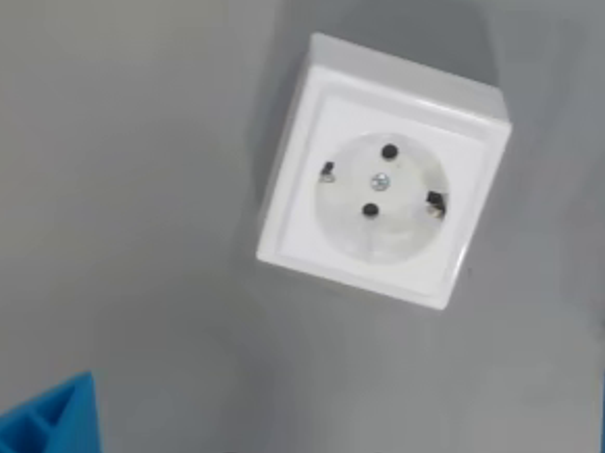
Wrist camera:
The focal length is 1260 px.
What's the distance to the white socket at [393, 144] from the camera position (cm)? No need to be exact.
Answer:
38 centimetres
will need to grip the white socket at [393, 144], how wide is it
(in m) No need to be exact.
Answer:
0.06 metres
